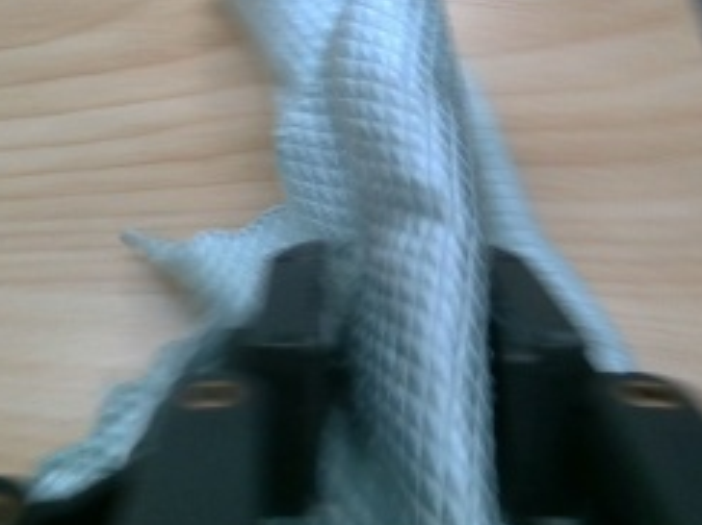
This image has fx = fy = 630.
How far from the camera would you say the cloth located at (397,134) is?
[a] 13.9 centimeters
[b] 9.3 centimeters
b
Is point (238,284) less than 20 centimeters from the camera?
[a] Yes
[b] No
a
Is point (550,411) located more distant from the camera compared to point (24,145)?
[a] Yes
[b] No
b
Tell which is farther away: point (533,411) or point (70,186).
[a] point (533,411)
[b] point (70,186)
b
